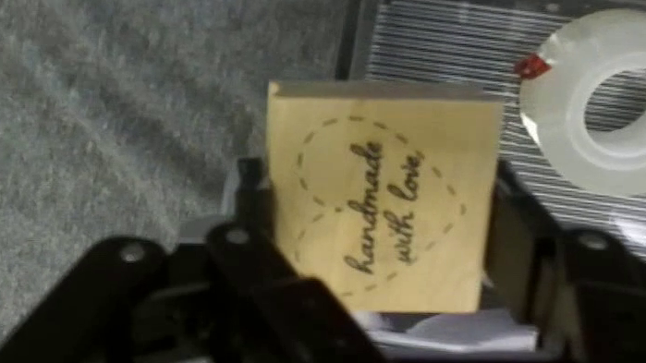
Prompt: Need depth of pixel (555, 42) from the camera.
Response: 21.7 cm.

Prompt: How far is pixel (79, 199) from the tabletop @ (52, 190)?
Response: 1.1 cm.

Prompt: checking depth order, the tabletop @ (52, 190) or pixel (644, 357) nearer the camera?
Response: Pixel (644, 357).

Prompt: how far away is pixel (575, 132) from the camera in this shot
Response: 22.4 cm.

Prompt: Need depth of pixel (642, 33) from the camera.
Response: 21.1 cm.

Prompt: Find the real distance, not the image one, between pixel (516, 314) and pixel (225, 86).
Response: 12.4 cm.

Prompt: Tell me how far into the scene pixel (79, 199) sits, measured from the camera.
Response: 24.9 cm.

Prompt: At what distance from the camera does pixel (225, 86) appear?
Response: 22.8 cm.

